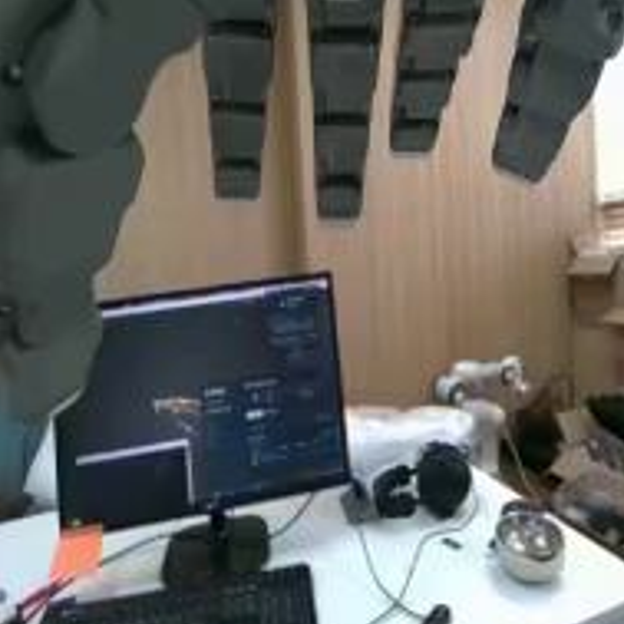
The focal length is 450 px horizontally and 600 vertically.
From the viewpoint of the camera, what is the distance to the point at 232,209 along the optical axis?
2.609m

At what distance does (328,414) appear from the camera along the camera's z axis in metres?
0.918

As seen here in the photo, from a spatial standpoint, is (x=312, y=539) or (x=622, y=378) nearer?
(x=312, y=539)

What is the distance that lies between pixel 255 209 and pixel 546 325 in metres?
2.189

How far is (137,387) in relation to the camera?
2.838ft

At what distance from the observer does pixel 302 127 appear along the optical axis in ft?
8.320

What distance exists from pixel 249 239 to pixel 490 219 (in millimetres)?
1630

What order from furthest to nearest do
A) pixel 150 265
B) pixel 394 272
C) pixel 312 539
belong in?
pixel 394 272
pixel 150 265
pixel 312 539

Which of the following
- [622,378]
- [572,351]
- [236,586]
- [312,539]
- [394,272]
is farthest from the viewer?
[572,351]

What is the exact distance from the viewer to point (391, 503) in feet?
3.115

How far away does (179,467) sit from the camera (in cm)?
86.7

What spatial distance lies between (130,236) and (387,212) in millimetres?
1469

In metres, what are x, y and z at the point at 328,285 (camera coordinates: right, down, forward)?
(0.034, -0.041, 0.939)

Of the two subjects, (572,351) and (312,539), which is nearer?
(312,539)

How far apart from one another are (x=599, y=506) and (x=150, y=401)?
6.682 feet

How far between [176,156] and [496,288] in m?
2.157

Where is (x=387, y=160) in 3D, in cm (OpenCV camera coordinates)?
(45.7, -68.9, 270.9)

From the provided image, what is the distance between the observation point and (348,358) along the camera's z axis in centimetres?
262.5

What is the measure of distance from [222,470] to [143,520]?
6.25 inches

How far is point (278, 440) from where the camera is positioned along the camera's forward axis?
2.950 feet

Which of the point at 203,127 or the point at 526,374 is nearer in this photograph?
the point at 203,127

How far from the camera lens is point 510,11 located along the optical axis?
308.5 cm

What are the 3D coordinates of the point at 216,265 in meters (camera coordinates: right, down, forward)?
(-0.548, -0.200, 2.599)
